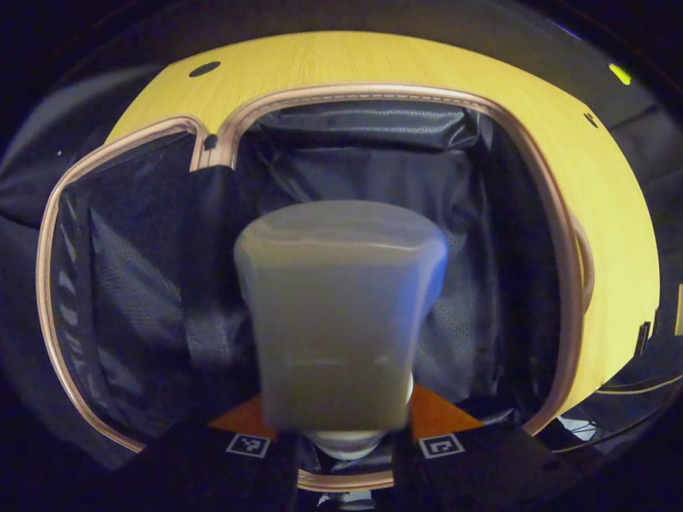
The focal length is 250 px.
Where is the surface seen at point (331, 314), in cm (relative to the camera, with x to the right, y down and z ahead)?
(-0.3, 2.0, 7.2)

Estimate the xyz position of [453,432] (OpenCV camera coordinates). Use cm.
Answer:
(3.7, 6.8, 5.8)

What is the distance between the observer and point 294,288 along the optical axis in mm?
73

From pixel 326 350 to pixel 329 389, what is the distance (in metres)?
0.015

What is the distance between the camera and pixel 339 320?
2.82 inches

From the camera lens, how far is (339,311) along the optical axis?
72 mm

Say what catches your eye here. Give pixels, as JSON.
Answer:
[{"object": "open suitcase", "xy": [387, 170]}, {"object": "tabletop", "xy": [610, 217]}]

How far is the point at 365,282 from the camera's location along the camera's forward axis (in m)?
0.072

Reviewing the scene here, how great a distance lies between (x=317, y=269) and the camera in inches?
2.87

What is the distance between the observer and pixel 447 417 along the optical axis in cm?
7.0

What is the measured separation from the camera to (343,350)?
7.1 centimetres

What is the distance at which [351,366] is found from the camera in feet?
0.229

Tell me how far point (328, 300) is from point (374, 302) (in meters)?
0.014
